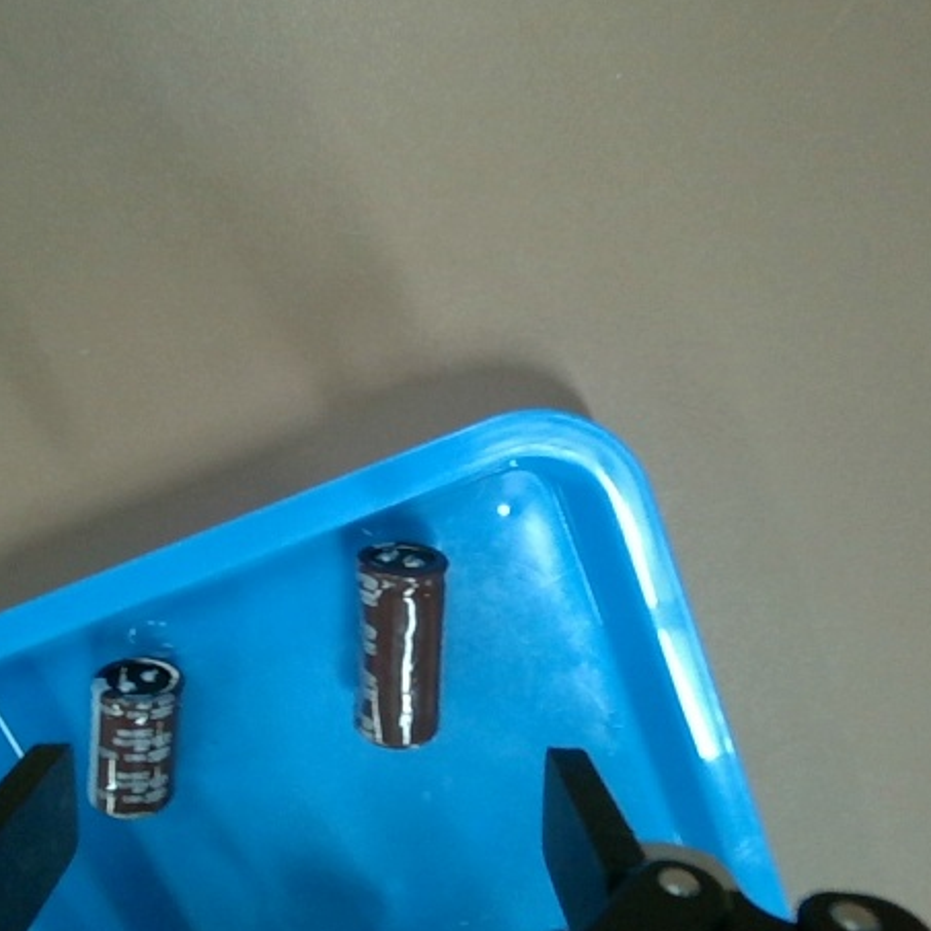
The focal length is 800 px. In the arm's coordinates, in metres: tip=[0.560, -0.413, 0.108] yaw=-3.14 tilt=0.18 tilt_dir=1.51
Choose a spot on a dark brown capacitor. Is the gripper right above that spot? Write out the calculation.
Dark brown capacitor: pixel (401, 574)
Going straight down, the gripper lands at: (332, 585)
Error right in the picture ~ 0.022 m
Error up in the picture ~ 0.015 m
Picture right, in the arm's axes = (cos(yaw), sin(yaw)) = (cos(-3.14), sin(-3.14)) = (-1.000, -0.002)
Picture up, in the arm's axes = (-sin(yaw), cos(yaw)) = (0.002, -1.000)
Move = error right * picture right + error up * picture up = 0.022 * (-1.000, -0.002) + 0.015 * (0.002, -1.000) = (-0.022, -0.015) m
Goal = tip + move = (0.560, -0.413) + (-0.022, -0.015) = (0.538, -0.428) m
Distance to move = sqrt((-0.022)**2 + (-0.015)**2) = 0.027 m
Lined up (within 0.02 m)? 0.027 >= 0.02, so no
